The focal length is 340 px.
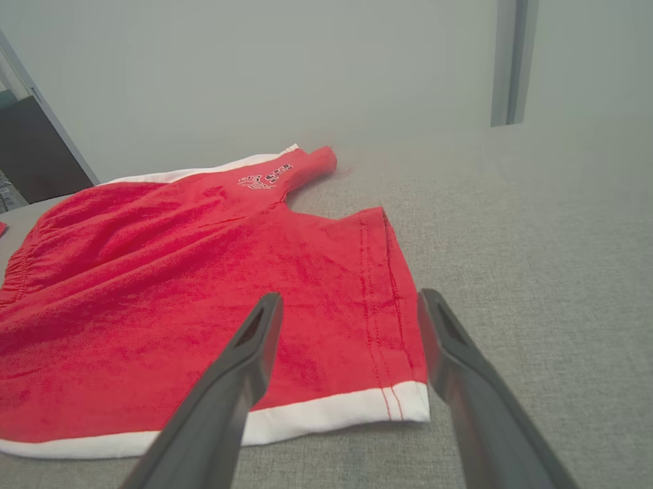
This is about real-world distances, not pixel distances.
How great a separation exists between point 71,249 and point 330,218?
0.665 ft

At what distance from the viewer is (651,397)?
122 mm

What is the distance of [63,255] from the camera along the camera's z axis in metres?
0.263

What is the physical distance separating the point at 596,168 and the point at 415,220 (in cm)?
16.1

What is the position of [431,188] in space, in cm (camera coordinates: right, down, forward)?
(9.0, -4.8, 28.6)

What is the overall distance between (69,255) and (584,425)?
1.109 feet

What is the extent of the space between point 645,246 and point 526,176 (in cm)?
11.0

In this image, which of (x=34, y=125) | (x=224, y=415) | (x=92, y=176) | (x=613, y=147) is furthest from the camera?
(x=34, y=125)

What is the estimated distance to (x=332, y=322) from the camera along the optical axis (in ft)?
0.611

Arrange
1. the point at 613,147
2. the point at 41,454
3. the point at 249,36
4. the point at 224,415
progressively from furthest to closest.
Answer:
the point at 249,36
the point at 613,147
the point at 41,454
the point at 224,415

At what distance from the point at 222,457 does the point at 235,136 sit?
77.7 centimetres

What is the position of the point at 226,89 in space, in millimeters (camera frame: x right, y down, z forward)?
(-201, -312, 711)

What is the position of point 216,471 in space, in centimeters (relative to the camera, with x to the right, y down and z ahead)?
(-2.1, 4.2, 6.0)

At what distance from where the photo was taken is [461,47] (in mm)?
603

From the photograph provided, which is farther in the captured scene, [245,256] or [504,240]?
[245,256]

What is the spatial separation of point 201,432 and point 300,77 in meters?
0.712

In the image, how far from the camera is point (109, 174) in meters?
0.872

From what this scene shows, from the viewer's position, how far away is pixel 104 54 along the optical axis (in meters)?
0.707

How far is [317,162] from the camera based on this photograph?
1.104 feet

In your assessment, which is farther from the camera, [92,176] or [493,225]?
[92,176]

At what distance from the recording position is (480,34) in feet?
1.932

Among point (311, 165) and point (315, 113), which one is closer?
point (311, 165)

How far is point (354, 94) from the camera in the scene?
677mm
